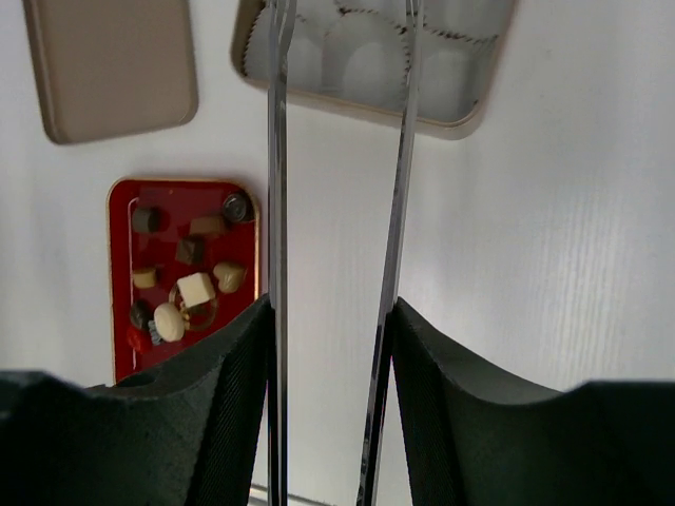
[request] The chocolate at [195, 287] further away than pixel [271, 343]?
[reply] yes
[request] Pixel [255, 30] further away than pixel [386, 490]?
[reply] no
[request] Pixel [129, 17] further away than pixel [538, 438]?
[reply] yes
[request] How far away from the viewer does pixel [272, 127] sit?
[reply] 0.348 m
